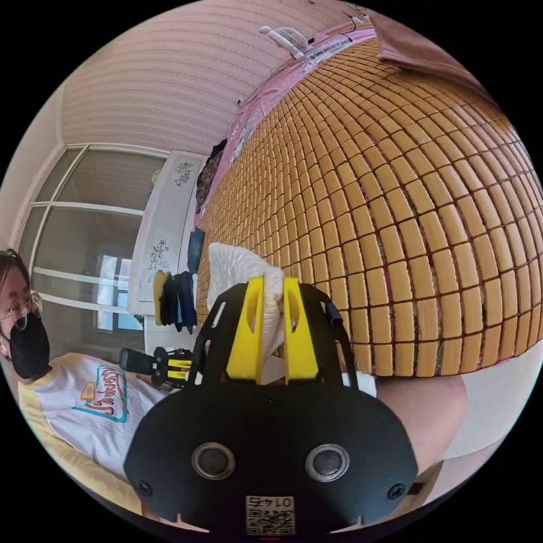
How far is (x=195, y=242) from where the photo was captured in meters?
0.892

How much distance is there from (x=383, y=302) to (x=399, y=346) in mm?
46

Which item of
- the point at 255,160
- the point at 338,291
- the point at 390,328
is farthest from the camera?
the point at 255,160

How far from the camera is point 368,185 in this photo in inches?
5.72

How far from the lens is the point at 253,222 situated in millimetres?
378

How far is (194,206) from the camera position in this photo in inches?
53.16

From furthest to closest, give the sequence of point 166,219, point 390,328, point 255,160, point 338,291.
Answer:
point 166,219, point 255,160, point 338,291, point 390,328

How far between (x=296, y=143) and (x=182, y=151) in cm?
193.4

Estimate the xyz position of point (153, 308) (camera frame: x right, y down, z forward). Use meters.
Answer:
(-0.949, 0.237, 1.037)

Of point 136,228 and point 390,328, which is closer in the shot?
point 390,328

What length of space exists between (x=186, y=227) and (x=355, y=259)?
150.7 centimetres

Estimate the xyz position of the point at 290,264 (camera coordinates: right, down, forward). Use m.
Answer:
(0.029, -0.022, 0.251)

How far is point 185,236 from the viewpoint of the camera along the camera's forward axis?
1283mm

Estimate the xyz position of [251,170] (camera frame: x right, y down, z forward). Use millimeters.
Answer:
(-66, -343, 432)

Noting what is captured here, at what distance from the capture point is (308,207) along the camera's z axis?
22.5 centimetres

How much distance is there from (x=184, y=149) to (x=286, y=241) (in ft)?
6.732

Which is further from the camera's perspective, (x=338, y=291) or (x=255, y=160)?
(x=255, y=160)

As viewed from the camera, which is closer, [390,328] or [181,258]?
[390,328]

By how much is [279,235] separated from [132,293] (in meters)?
1.343

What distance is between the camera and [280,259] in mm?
274

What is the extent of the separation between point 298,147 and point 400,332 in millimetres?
350

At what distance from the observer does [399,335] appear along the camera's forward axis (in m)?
0.113

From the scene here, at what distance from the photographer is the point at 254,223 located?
36.7 centimetres
